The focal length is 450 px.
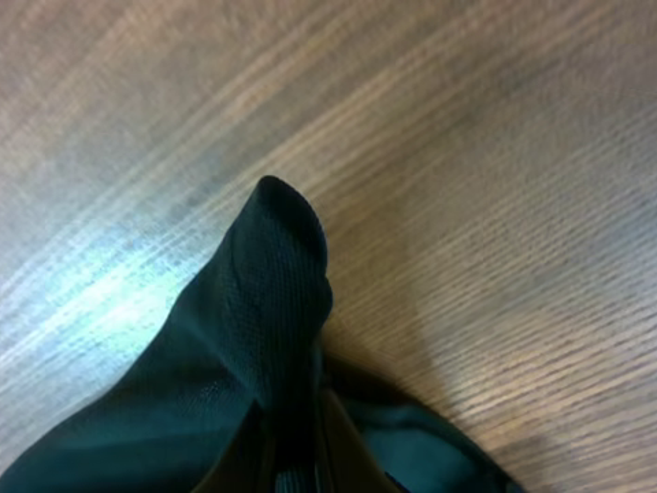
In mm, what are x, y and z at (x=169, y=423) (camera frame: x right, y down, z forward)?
(-71, 79, 194)

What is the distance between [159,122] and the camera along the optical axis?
166 millimetres

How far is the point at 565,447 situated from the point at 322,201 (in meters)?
0.128

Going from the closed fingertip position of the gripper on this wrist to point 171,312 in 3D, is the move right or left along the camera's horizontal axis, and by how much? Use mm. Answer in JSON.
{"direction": "left", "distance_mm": 62}

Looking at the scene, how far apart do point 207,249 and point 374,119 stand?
0.082 meters

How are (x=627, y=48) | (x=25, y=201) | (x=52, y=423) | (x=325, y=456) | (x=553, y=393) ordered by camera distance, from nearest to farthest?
(x=325, y=456) → (x=627, y=48) → (x=553, y=393) → (x=25, y=201) → (x=52, y=423)

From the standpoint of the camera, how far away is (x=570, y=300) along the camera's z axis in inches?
6.11

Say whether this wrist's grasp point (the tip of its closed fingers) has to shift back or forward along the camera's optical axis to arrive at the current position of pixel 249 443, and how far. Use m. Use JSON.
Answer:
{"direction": "back", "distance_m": 0.028}

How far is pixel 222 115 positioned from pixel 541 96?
0.107 metres

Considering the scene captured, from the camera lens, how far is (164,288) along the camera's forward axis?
185 millimetres

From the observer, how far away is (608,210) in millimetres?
145

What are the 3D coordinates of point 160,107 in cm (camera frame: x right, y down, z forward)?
(-6.4, -5.3, 16.5)

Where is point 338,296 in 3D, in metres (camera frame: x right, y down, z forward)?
(0.004, 0.019, 0.171)

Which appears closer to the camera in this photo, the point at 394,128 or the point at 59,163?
the point at 394,128

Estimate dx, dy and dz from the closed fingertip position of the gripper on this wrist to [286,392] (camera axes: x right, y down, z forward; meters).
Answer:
(-0.003, -0.006, -0.008)

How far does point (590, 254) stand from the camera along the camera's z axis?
15.0 centimetres

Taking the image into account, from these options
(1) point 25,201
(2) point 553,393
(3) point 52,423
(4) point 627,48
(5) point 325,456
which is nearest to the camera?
(5) point 325,456

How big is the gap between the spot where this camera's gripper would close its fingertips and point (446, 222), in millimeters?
88

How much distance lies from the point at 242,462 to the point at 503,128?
0.127m

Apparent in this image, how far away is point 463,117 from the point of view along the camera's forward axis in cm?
14.6

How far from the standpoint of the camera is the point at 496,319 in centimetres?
16.2

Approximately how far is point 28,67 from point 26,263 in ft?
0.283

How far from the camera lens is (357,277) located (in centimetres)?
16.7

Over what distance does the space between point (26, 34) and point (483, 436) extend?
0.782ft

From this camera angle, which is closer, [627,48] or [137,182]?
[627,48]

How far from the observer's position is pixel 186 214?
174 millimetres

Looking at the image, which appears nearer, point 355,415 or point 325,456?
point 325,456
